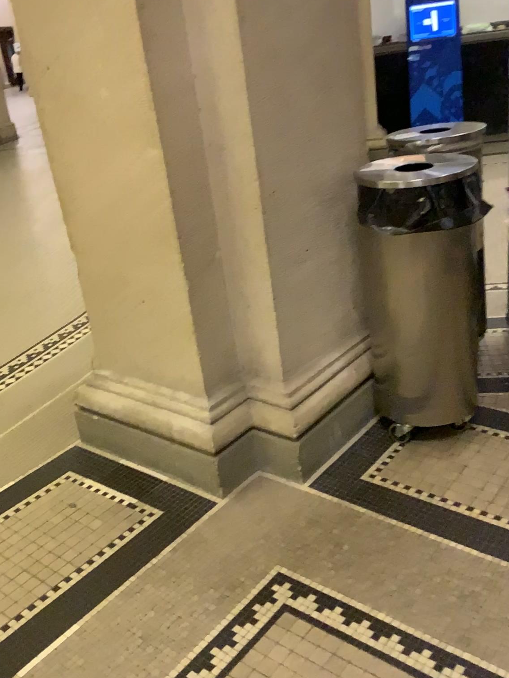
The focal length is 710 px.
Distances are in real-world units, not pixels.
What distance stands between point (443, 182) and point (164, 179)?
0.80 m

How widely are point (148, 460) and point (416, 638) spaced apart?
1.09m

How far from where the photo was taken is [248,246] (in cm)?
216

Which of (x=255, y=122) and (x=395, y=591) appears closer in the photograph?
(x=395, y=591)

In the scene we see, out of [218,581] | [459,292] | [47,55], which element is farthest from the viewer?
[459,292]

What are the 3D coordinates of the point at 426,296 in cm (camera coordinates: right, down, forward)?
(52, -13, 216)

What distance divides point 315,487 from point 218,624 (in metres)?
0.61

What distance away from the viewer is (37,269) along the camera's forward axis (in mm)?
4998

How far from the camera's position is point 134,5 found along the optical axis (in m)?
1.82

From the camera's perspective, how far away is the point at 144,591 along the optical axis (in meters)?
1.94

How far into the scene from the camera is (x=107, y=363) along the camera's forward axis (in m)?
2.54

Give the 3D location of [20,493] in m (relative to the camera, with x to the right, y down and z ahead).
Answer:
(-0.80, 0.53, 2.47)

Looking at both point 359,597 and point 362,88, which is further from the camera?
point 362,88

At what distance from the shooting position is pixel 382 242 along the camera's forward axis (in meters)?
2.23

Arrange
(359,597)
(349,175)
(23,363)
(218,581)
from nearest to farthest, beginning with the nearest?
(359,597) < (218,581) < (349,175) < (23,363)

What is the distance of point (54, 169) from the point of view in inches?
90.4

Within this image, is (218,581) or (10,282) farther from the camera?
(10,282)

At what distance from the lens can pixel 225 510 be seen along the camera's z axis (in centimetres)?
223

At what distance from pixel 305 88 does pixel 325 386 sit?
967 millimetres

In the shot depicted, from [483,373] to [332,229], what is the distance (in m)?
0.91

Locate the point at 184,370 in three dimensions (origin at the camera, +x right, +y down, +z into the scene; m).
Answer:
(-0.22, 0.10, 2.25)

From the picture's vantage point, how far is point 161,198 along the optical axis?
2034 mm

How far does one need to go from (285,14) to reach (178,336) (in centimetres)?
100
